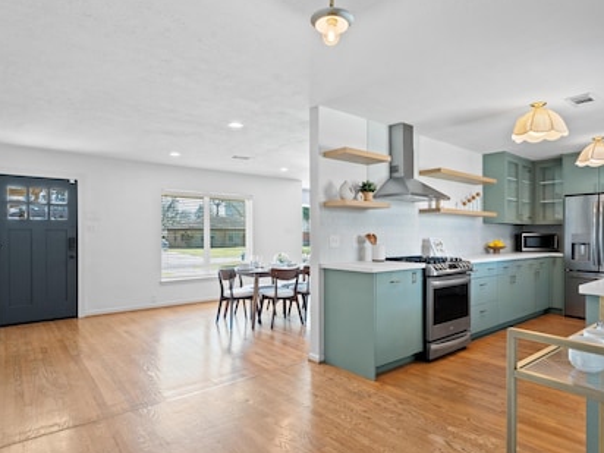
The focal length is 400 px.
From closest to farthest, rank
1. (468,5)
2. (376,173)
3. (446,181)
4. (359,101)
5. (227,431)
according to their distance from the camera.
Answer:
(468,5), (227,431), (359,101), (376,173), (446,181)

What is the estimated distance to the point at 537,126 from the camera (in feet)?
9.88

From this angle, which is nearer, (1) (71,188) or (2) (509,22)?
(2) (509,22)

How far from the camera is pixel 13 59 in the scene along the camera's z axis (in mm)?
2956

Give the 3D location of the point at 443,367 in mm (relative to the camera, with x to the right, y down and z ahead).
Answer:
(1316, 1305, 3601)

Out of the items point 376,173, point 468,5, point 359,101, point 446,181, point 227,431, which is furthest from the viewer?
point 446,181

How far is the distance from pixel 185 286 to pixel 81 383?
12.3ft

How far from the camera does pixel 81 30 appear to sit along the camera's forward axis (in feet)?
8.28

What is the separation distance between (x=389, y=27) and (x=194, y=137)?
3.29 m

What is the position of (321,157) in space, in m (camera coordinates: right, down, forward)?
(0.20, -0.67, 3.92)

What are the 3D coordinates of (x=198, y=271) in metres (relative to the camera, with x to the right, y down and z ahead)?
(-1.86, 0.84, 7.40)

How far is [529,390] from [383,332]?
1201 mm

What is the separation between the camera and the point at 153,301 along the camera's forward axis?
6.76 m

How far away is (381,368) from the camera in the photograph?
3.45 meters

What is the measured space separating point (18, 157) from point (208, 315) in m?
3.36

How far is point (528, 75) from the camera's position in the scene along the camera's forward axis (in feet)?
9.86

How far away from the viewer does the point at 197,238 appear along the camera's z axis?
24.3ft

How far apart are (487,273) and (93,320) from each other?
5.38 metres

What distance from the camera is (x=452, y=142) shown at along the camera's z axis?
17.5 feet

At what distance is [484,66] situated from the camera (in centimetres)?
288

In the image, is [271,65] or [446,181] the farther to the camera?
[446,181]

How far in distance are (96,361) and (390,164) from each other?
144 inches

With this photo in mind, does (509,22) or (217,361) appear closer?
(509,22)
